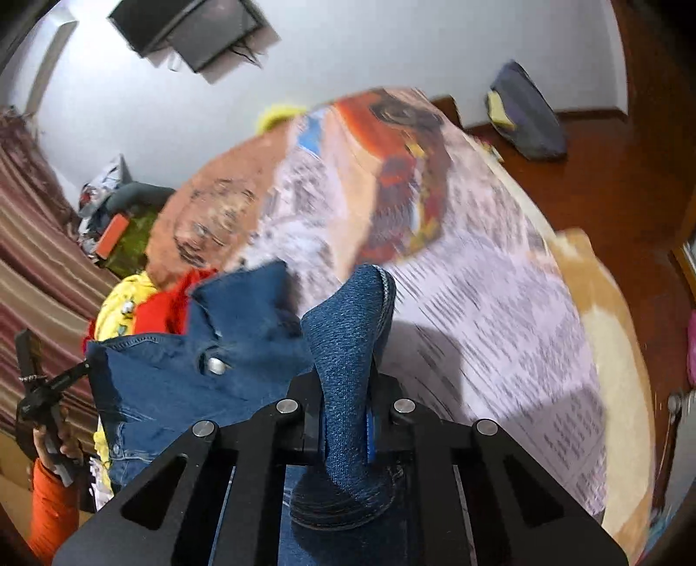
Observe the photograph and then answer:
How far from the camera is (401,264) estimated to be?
25.4 centimetres

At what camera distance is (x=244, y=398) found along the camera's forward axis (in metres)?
0.231

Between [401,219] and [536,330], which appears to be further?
[401,219]

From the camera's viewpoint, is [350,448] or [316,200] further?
[316,200]

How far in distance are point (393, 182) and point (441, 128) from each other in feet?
0.582

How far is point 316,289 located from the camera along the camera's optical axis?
0.275 meters

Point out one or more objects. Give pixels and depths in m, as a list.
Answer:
- printed bedspread (478,314): 0.187 m

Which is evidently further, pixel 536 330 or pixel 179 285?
pixel 179 285

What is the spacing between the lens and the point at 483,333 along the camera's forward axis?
0.176m

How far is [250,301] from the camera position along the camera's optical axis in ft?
0.843

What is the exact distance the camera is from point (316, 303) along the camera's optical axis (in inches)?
10.26

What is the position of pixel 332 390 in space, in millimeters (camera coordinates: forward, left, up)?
(85, 2, -34)

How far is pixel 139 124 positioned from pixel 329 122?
1.382m

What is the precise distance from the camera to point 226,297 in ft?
0.884

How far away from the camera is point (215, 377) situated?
25.9 cm

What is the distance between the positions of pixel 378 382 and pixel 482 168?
13.78 inches

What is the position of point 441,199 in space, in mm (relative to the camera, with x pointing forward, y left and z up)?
(310, -128, 113)

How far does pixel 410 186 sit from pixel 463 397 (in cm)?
29.3
